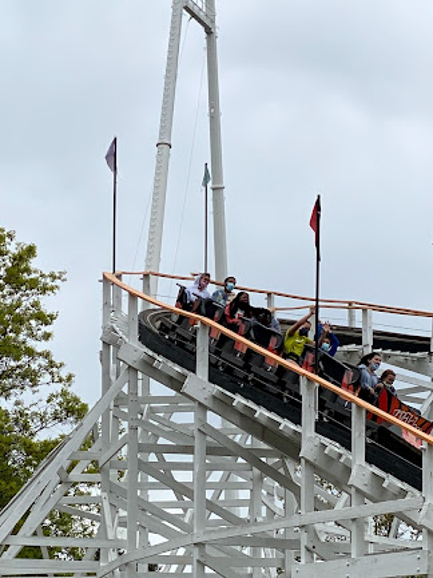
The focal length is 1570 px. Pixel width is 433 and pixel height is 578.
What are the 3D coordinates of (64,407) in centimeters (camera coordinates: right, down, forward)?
(-360, 281, 3735)

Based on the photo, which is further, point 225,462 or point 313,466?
point 225,462

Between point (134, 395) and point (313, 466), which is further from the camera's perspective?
point (134, 395)

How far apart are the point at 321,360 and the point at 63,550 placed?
21.2 metres

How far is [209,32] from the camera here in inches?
1460

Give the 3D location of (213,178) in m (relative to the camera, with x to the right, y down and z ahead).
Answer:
(-0.08, -2.56, 36.63)

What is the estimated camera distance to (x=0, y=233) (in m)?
37.8

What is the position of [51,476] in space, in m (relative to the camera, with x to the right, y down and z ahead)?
(-2.59, 2.95, 24.66)

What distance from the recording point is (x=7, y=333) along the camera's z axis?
1441 inches

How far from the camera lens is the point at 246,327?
22318 millimetres

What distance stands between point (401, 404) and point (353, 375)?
1.16m

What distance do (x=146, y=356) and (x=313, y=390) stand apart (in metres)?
4.13

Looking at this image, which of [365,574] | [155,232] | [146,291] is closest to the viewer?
[365,574]

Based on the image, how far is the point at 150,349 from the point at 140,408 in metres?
3.95

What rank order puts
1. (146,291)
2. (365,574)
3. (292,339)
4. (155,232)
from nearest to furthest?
(365,574) < (292,339) < (146,291) < (155,232)

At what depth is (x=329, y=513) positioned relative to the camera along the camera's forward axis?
18501 millimetres

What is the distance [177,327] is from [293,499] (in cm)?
403

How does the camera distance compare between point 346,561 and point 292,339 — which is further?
point 292,339

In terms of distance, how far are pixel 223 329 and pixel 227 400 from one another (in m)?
1.17

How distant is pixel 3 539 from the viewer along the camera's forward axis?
22683 mm

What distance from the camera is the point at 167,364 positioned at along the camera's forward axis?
73.6ft

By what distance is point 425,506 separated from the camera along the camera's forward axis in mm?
16914

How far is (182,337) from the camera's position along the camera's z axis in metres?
23.6
